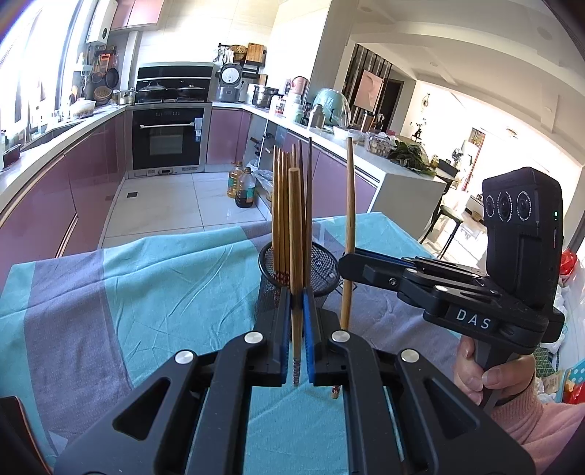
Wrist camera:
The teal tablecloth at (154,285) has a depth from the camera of 24.0 cm.
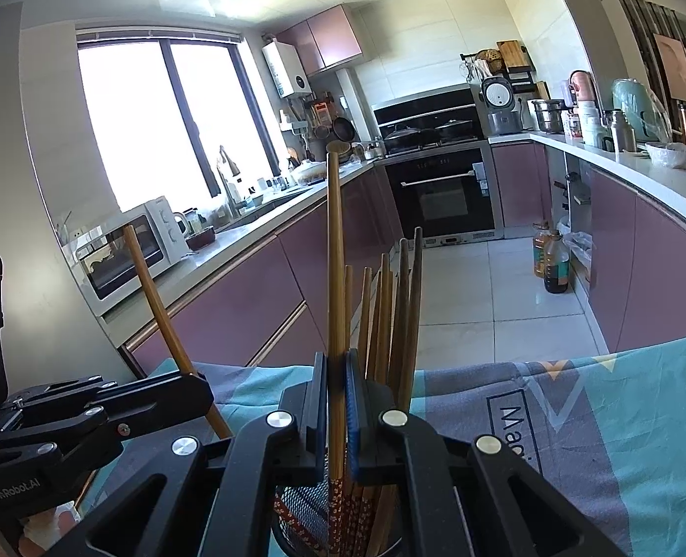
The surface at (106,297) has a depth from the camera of 65.5 cm.
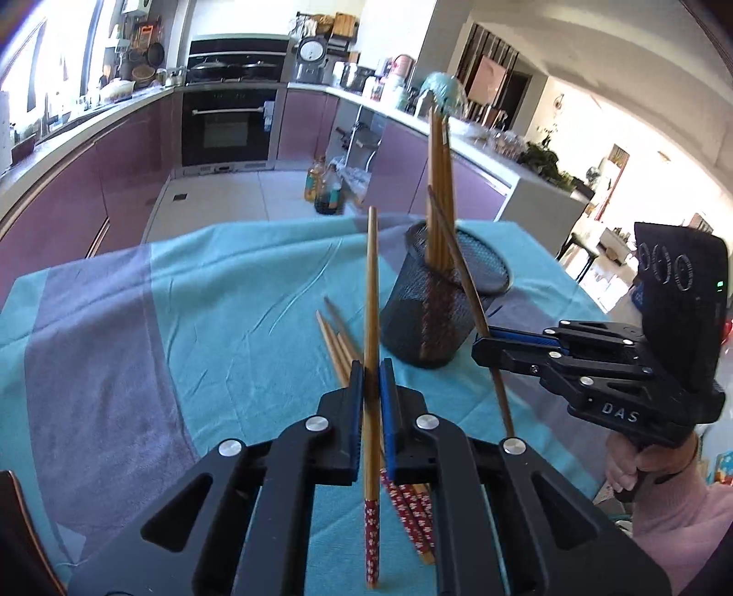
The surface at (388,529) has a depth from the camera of 12.1 cm.
